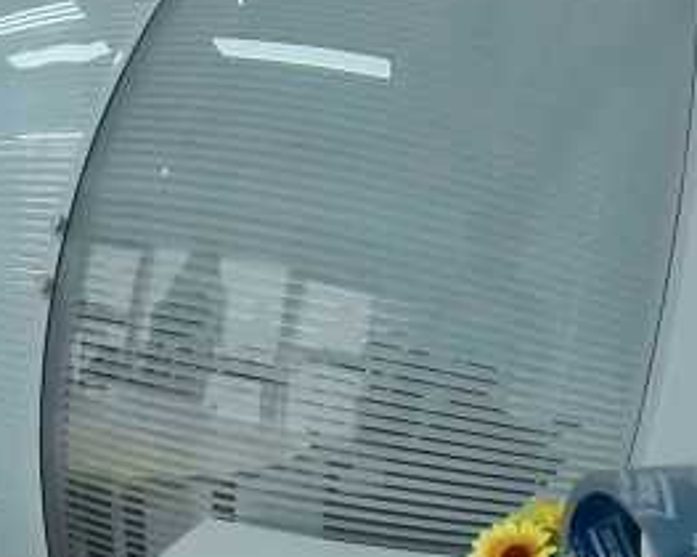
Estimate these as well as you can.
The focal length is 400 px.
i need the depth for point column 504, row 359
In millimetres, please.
585 mm
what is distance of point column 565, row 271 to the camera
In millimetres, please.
595 mm
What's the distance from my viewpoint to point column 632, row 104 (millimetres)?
631 mm
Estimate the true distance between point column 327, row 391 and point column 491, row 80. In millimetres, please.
593 mm
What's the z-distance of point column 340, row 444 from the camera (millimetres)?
603 mm
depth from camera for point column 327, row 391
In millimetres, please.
621 mm
